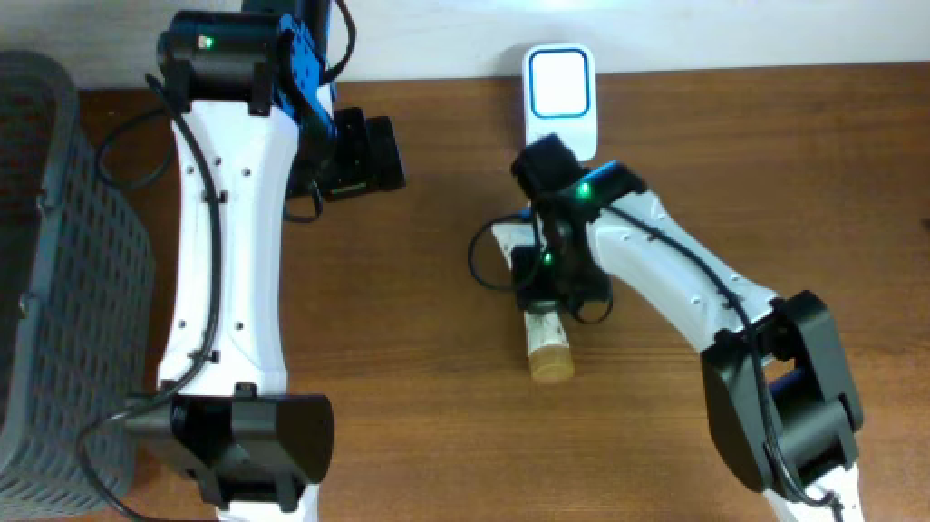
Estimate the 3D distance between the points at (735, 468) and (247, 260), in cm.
36.6
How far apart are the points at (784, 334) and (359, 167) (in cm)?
36.2
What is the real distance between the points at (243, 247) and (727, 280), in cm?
32.4
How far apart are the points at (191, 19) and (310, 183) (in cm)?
17.7
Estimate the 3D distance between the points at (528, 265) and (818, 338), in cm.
37.2
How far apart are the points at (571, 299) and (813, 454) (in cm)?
34.5
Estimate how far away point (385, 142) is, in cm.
70.5
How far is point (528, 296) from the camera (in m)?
0.843
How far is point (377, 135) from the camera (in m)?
0.713
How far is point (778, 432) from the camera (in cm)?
55.8
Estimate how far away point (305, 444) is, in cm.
53.9
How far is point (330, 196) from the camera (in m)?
0.686
